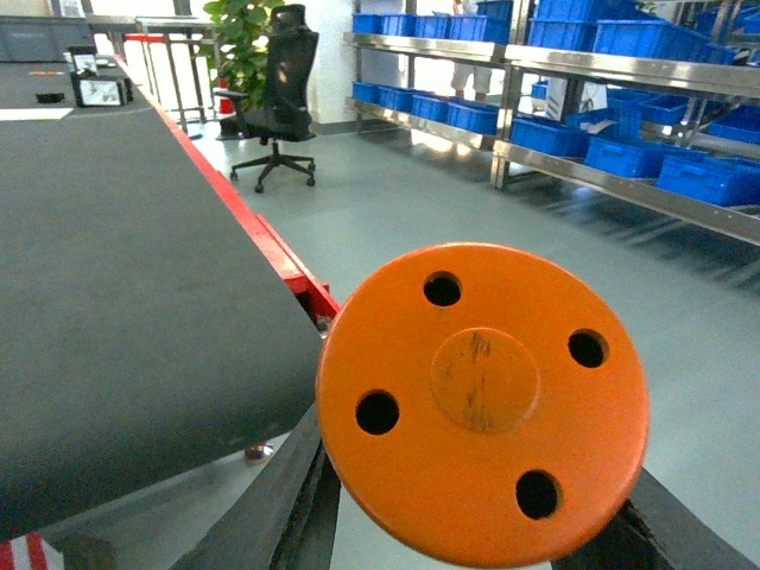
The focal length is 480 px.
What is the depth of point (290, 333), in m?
0.496
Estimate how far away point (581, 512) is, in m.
0.062
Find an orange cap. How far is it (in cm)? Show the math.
Position in the image: (483, 398)
Endpoints: (318, 405), (647, 405)
Span in pixels = 647 - 318 = 329 px
Physical span ≈ 4.5 cm
Distance = focal length × physical span / span in pixels = 480 × 4.5 / 329 = 6.6 cm
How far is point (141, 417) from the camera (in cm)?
39.4
